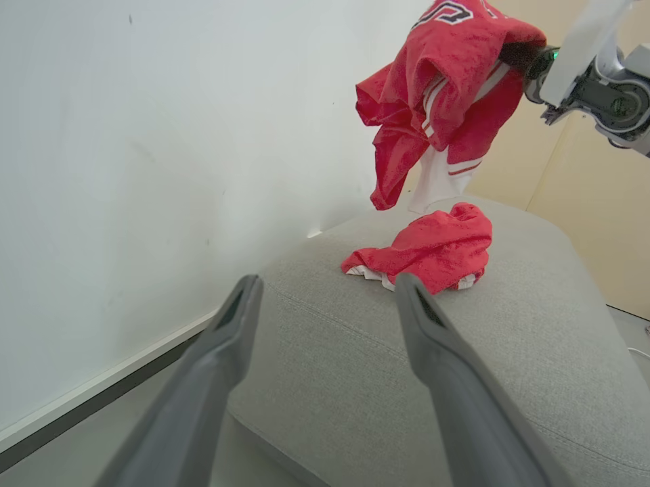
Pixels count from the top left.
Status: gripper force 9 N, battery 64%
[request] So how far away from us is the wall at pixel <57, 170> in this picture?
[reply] About 38.0 centimetres.
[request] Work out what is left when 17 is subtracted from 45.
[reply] 28
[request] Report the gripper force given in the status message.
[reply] 9 N
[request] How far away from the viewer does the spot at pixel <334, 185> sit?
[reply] Looks like 107.2 centimetres.
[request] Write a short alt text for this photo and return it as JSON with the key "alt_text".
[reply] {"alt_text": "A robot arm holds up a red and white garment above a grey padded seat, with another piece of red fabric lying below."}
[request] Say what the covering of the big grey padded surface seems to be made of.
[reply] Woven fabric
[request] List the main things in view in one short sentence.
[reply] There are two pieces of red and white cloth, a grey padded seat, a robot arm, two gripper fingers, walls and a floor.
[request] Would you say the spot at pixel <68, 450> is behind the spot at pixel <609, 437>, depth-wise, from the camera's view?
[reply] yes
